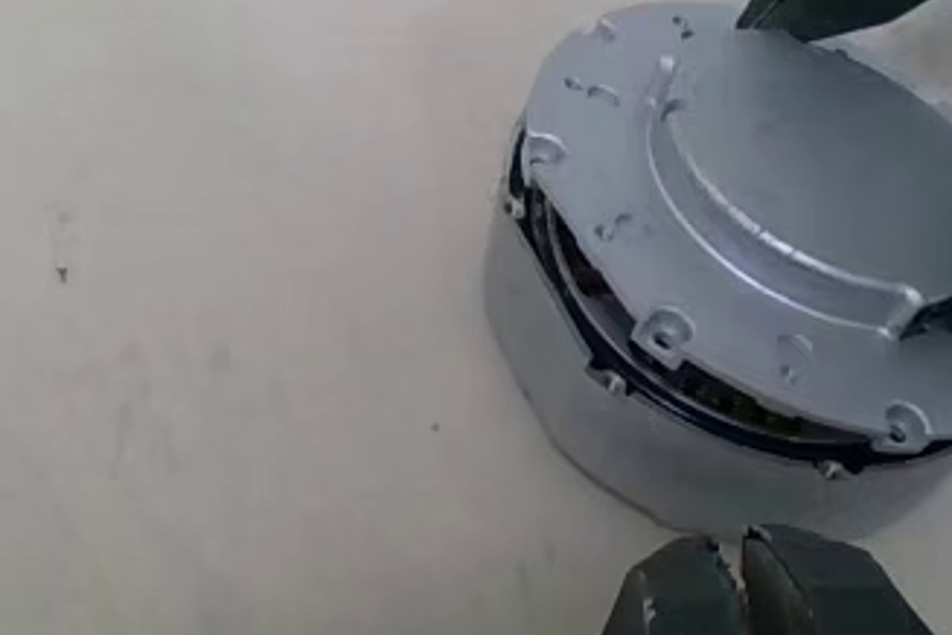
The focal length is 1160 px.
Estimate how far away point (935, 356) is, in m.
0.162
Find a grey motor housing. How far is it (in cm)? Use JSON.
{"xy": [735, 214], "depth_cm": 16.0}
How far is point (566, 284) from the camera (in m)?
0.163
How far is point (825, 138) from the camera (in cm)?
17.6
